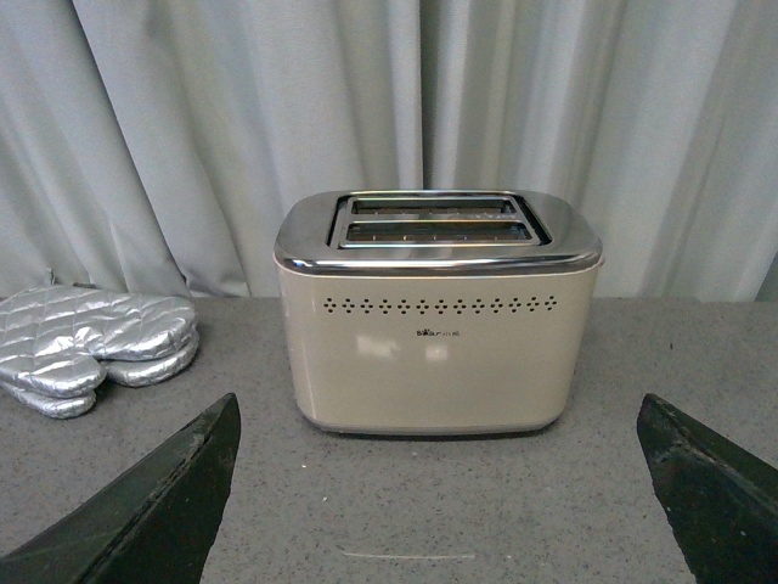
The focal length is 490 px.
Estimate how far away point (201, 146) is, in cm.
56.7
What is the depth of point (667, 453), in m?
0.089
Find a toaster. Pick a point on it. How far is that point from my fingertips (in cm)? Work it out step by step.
Where the fingertips would meet: at (427, 406), depth ≈ 10.0 cm
Toaster: at (435, 304), depth ≈ 34.8 cm
Forward = object depth − fingertip depth = 34.8 − 10.0 = 24.8 cm
Right of the fingertips ≈ 2.5 cm
Down from the fingertips ≈ -1.8 cm
Distance = √(forward² + right² + down²) = √(24.8² + 2.5² + (-1.8)²) = 25.0 cm
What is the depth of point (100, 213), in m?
0.596
